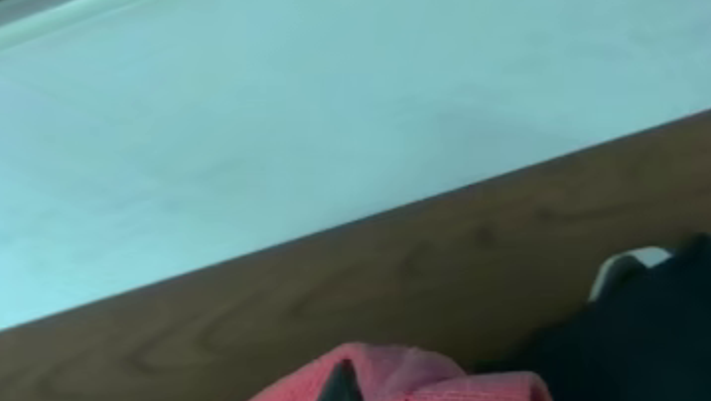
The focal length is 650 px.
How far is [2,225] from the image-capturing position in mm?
720

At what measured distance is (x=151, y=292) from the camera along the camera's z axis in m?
0.812

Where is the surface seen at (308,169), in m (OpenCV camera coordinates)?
(-0.051, -0.035, 0.721)

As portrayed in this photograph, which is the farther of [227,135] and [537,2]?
[227,135]

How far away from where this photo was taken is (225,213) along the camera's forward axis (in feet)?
2.456

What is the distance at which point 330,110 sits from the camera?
0.670 meters

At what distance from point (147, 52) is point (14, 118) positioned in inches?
6.01

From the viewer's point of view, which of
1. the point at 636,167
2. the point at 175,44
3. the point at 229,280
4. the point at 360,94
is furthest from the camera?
the point at 229,280

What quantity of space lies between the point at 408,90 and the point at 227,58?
0.186 m

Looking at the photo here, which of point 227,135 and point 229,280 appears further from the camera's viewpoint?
point 229,280

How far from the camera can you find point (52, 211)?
71.5cm

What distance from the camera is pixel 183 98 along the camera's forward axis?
63.8 centimetres

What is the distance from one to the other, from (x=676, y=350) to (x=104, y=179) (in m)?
0.577

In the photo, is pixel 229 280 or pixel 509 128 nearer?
pixel 509 128

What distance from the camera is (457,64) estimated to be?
652 millimetres

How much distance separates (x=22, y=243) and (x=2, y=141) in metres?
0.146

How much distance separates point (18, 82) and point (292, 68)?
257mm

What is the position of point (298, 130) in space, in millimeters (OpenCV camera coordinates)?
(-59, -75, 682)

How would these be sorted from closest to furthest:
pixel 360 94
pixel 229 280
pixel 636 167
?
pixel 360 94 → pixel 636 167 → pixel 229 280

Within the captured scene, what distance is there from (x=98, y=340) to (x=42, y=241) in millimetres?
138

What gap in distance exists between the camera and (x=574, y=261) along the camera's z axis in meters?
0.668

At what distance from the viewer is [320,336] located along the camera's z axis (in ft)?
2.294

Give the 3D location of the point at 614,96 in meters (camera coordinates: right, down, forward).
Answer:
(0.290, -0.117, 0.708)
